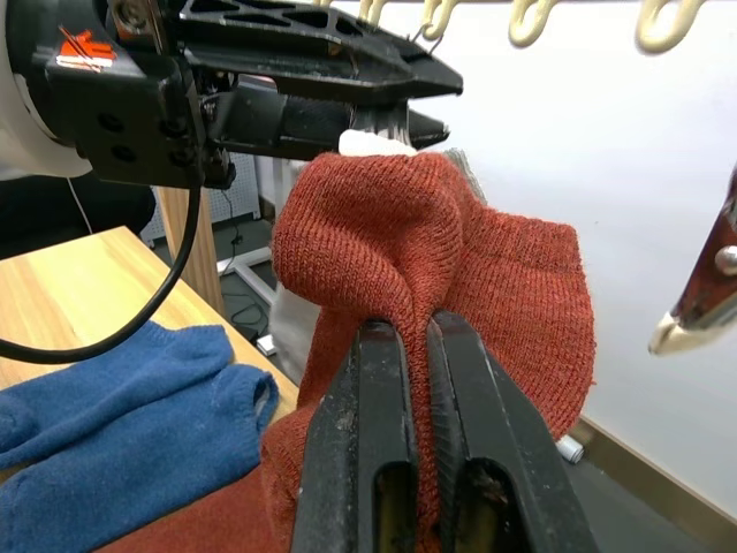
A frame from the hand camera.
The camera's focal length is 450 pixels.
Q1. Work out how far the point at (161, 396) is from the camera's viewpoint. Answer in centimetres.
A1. 31.6 centimetres or so.

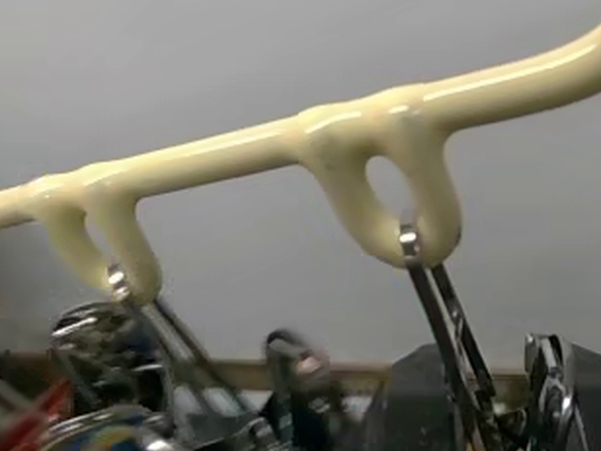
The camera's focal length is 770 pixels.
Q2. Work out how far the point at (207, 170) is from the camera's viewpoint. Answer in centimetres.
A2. 11.3 centimetres or so.

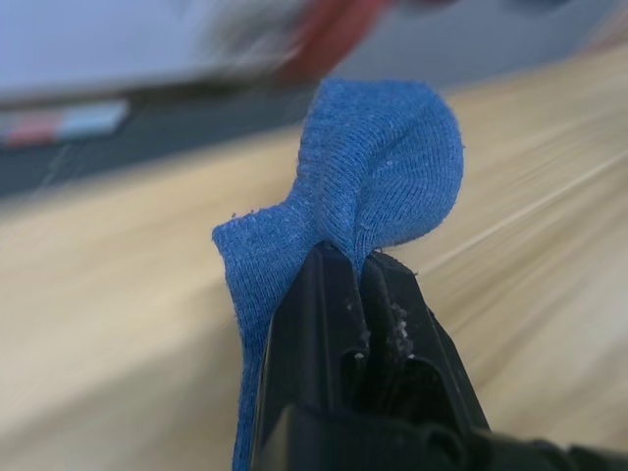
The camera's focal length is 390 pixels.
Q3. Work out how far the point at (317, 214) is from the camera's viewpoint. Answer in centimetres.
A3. 9.8 centimetres or so.

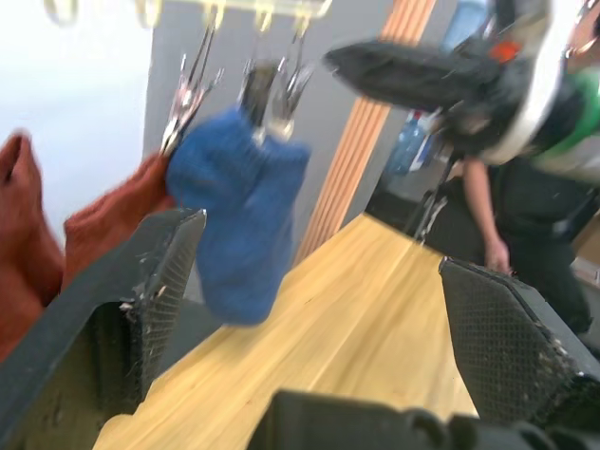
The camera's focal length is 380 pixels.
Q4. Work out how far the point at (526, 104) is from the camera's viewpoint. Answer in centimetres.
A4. 19.0 centimetres or so.

